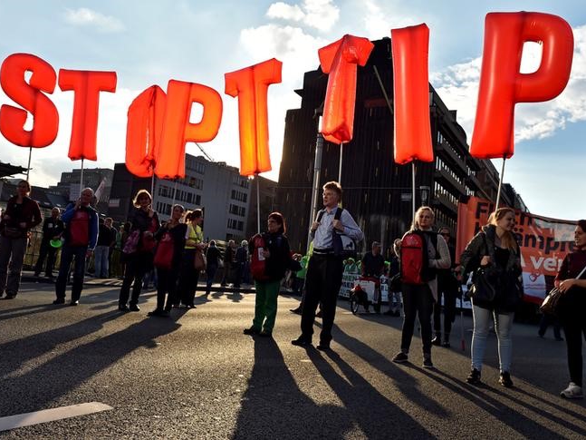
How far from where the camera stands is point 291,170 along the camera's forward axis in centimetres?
6139

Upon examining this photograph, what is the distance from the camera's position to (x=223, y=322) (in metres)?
8.71

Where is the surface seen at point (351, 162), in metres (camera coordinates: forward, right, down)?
(58.41, 6.05, -5.87)

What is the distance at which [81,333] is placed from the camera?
6135mm

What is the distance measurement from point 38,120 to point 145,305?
5119mm

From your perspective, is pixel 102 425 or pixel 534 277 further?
pixel 534 277

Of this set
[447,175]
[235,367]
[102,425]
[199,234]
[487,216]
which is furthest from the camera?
[447,175]

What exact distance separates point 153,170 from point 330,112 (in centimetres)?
484

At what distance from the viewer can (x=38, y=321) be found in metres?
6.62

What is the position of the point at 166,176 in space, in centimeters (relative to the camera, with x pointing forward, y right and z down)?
(1392, -314, -108)

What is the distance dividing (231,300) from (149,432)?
11880 millimetres

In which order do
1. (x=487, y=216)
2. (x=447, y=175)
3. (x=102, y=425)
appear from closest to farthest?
(x=102, y=425), (x=487, y=216), (x=447, y=175)

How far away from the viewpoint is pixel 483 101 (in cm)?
963

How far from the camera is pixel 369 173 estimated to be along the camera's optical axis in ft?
187

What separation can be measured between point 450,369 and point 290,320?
4468 mm

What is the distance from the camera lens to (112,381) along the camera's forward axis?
4061mm

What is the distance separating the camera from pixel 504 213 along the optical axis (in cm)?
581

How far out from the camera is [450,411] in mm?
4188

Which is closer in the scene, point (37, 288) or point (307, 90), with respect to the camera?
point (37, 288)

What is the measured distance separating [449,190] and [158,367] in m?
62.4

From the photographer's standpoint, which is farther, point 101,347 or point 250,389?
point 101,347

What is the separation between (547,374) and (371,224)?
4955 centimetres

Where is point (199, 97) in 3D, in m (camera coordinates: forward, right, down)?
(14.12, -2.34, -3.06)
